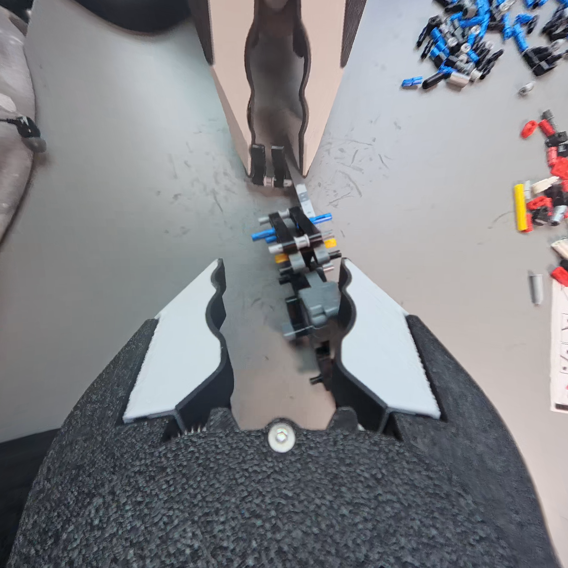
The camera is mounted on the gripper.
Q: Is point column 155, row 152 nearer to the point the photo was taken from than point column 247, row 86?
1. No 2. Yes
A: 1
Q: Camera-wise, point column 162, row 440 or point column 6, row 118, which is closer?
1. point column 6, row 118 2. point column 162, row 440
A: 2
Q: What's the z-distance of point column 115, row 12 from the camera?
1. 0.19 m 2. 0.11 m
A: 1
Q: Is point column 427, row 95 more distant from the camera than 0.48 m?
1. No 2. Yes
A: 1
